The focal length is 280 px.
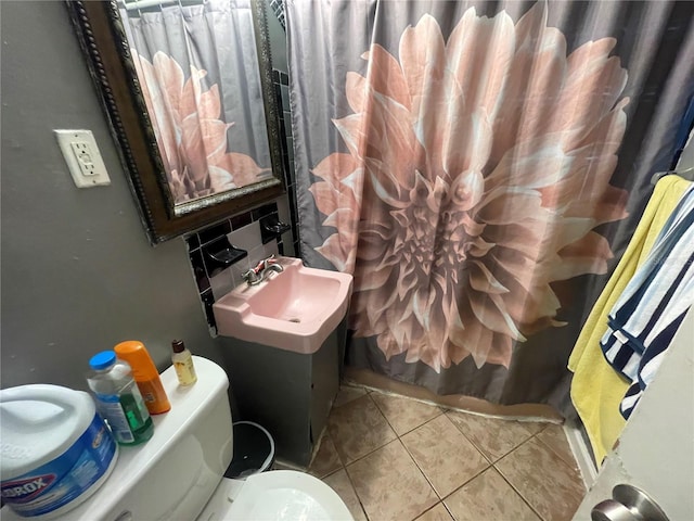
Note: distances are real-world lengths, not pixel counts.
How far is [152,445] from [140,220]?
53 cm

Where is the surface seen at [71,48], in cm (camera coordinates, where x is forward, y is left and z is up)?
(56, 55, 42)

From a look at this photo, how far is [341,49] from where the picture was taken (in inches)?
41.7

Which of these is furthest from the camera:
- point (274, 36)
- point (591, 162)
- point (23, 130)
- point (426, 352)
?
point (426, 352)

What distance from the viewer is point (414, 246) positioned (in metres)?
1.26

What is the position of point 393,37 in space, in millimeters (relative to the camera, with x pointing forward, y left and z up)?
(996, -164, 795)

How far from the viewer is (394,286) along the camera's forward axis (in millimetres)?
1376

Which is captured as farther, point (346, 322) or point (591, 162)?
point (346, 322)

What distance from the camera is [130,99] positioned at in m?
0.65

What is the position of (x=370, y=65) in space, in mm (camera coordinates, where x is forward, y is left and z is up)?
(1015, -85, 707)

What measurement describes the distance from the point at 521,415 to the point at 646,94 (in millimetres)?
1453

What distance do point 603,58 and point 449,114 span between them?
1.44 feet

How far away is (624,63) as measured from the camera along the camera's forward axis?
0.84 m

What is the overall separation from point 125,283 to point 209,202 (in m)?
0.34

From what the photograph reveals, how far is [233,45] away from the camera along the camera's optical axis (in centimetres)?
102

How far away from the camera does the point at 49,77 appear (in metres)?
0.54

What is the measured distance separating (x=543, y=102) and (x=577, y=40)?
174mm

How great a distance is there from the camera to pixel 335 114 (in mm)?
1144

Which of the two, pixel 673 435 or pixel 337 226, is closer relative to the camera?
pixel 673 435

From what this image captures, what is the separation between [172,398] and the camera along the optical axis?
2.34 feet

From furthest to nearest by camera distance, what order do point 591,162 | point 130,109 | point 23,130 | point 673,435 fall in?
point 591,162
point 130,109
point 23,130
point 673,435

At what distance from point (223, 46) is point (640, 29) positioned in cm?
130

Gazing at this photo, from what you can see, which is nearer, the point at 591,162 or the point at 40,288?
the point at 40,288
